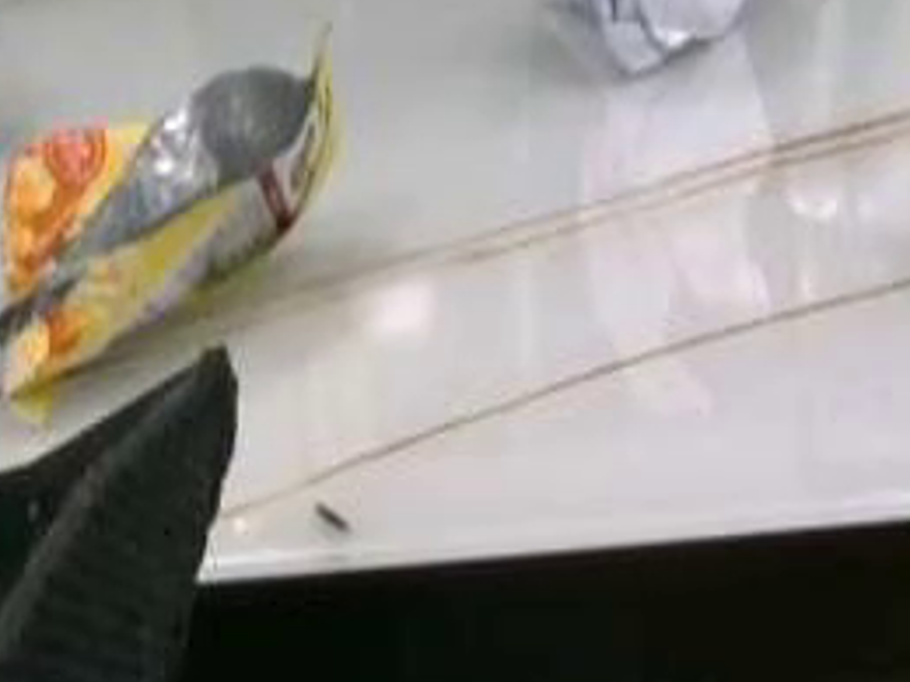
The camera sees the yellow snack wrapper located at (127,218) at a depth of 27.3 centimetres.
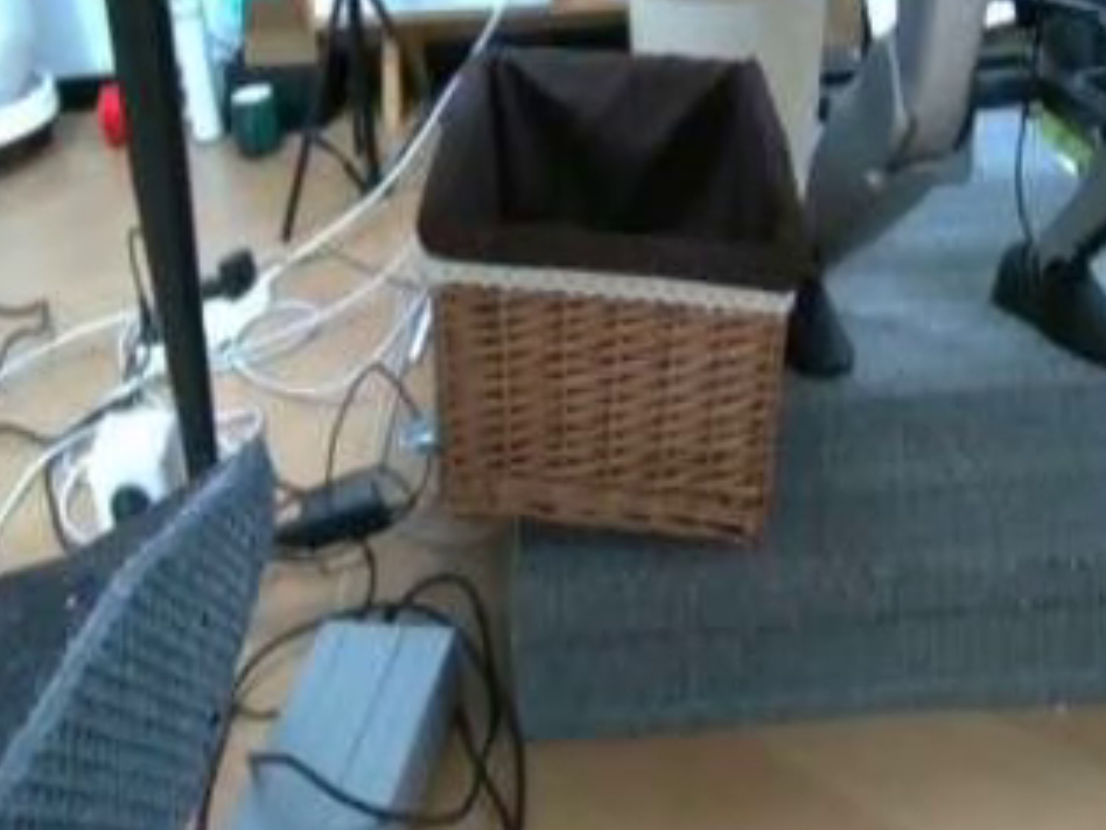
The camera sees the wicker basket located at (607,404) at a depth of 95.9 centimetres.
